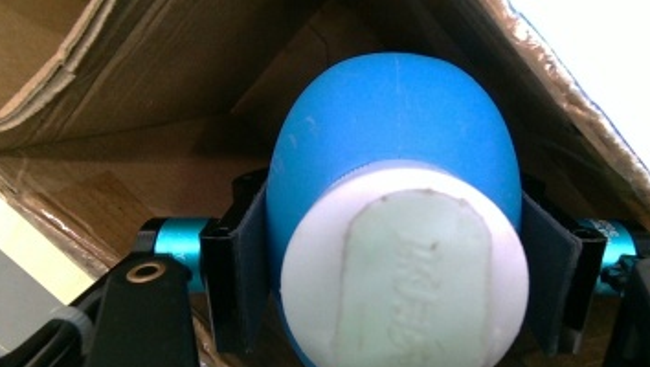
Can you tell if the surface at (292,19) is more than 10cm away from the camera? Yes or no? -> Yes.
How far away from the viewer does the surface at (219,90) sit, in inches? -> Roughly 7.5in.
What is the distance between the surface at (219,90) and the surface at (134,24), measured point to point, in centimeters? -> Roughly 10.2cm.
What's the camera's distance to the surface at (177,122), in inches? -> Roughly 6.8in.
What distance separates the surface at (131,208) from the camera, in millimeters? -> Roughly 110mm.
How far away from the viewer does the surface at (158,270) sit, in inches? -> Roughly 2.7in.
